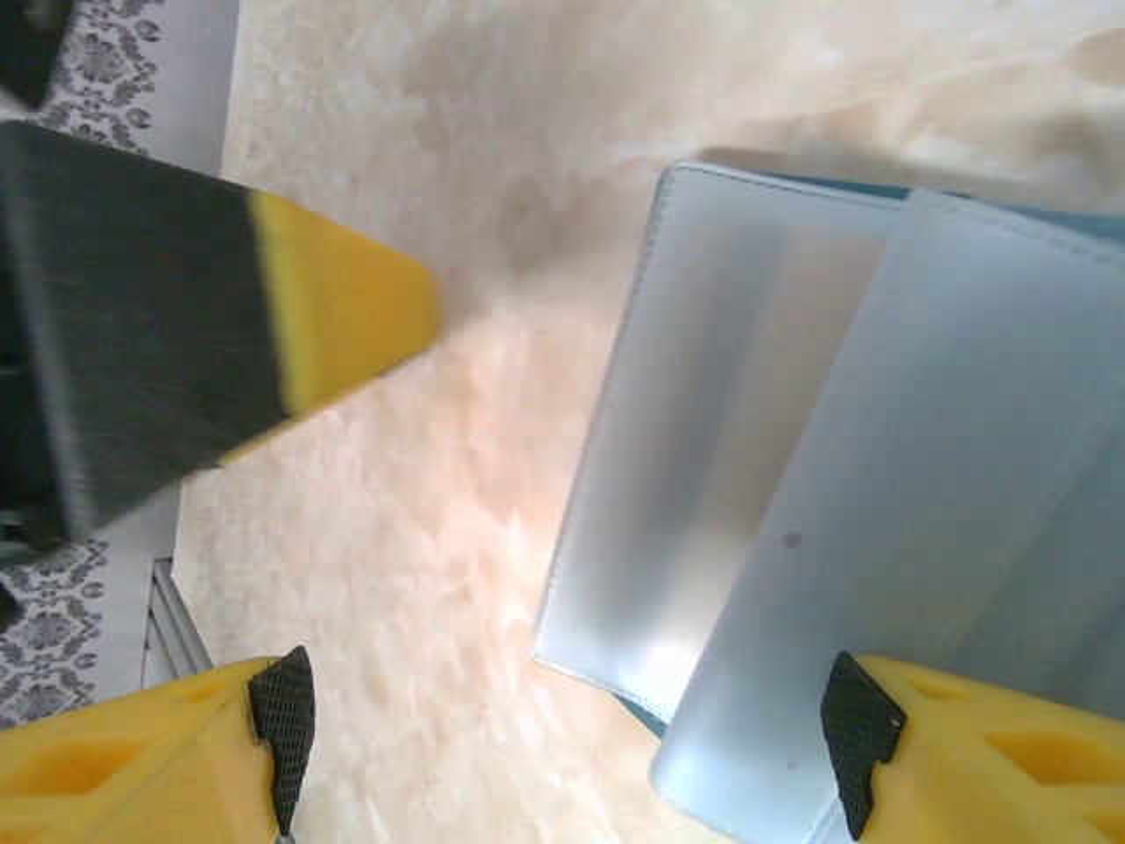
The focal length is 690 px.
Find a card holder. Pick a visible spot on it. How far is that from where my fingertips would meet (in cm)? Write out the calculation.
Where the fingertips would meet: at (567, 690), depth ≈ 9.3 cm
Card holder: at (704, 440), depth ≈ 12.3 cm
Forward = object depth − fingertip depth = 12.3 − 9.3 = 3.0 cm
Right of the fingertips ≈ 2.4 cm
Down from the fingertips ≈ -3.3 cm
Total distance = √(forward² + right² + down²) = √(3.0² + 2.4² + (-3.3)²) = 5.1 cm
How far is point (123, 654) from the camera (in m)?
0.560
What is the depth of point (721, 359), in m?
0.120
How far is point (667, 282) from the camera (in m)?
0.125
